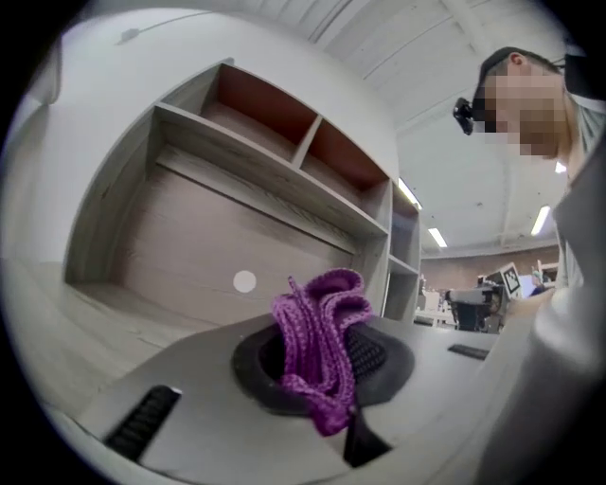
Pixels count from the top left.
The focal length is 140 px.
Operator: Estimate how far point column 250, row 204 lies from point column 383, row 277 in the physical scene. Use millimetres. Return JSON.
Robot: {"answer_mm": 377}
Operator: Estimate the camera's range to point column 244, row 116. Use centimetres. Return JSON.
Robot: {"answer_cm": 32.2}
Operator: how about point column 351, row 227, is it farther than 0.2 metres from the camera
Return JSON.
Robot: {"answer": true}
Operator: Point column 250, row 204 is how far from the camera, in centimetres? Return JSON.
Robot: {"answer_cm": 31.1}
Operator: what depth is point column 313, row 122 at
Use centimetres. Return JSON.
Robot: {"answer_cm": 28.8}
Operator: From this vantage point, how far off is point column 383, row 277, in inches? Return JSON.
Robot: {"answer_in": 13.5}
